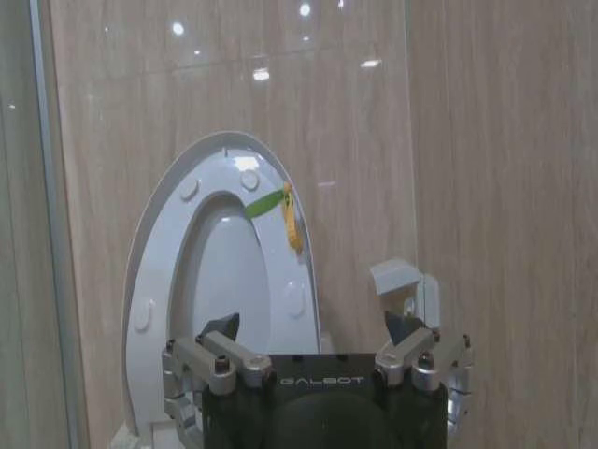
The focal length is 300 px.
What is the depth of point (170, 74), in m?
0.91
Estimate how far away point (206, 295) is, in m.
0.64
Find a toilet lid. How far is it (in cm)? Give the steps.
Location: (206, 262)
Edge pixels: (124, 291), (312, 270)
Size in the image = √((312 - 124)² + (291 - 270)²) = 189 px
Real size ≈ 38.4 cm
Depth = focal length · real size / size in the image = 300 · 38.4 / 189 = 61.0 cm
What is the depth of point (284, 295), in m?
0.56
